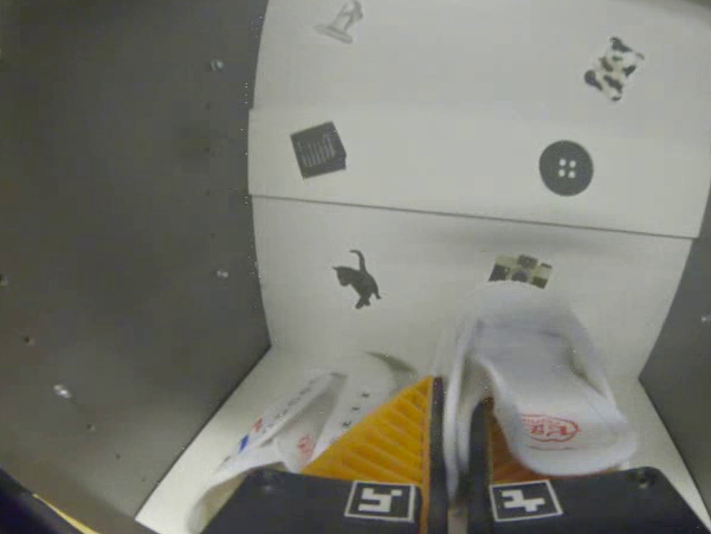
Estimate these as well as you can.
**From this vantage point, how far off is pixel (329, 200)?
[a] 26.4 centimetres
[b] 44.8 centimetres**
a

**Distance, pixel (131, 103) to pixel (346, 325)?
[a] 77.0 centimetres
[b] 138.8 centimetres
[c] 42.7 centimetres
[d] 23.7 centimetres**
d

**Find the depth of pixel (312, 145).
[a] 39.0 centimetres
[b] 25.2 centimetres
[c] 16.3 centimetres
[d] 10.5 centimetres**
b

